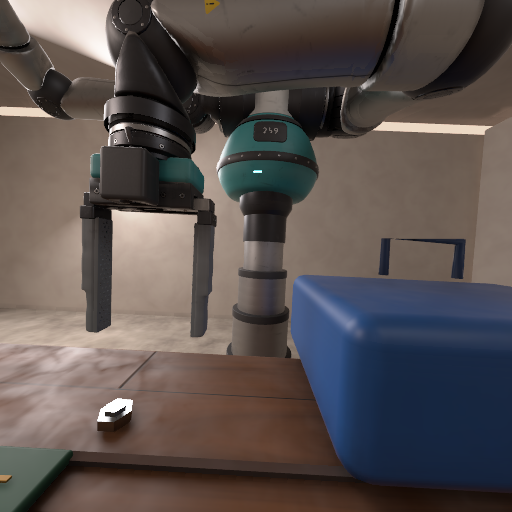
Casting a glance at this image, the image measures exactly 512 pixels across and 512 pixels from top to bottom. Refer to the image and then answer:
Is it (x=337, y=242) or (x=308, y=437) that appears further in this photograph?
(x=337, y=242)

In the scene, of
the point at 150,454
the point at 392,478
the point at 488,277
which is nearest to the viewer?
the point at 392,478

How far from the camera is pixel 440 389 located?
0.11 metres

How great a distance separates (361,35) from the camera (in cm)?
14.2

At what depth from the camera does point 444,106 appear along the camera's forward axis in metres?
2.16

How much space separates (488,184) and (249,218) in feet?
10.74

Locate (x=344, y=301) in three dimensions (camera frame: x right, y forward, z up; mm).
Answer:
(71, 159, -37)

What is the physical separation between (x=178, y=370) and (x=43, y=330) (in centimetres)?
271.7

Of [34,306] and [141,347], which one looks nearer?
[141,347]

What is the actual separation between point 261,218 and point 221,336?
185.2 cm

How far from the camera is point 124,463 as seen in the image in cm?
12.9

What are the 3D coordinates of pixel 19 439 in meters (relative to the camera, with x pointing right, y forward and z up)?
(-0.174, 0.145, -0.135)

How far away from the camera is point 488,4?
145mm

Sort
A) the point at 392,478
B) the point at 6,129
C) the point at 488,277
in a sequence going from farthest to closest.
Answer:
1. the point at 6,129
2. the point at 488,277
3. the point at 392,478

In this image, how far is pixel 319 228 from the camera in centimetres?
244.2

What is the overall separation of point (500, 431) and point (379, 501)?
0.08 meters

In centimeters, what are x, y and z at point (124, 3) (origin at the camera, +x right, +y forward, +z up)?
(-9.1, 13.7, 17.4)

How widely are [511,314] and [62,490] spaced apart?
1.019 feet

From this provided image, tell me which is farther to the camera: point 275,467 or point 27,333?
point 27,333

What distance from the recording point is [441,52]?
15.6 cm

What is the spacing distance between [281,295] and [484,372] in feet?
1.13

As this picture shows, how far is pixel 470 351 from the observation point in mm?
114

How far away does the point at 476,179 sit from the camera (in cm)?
239.7
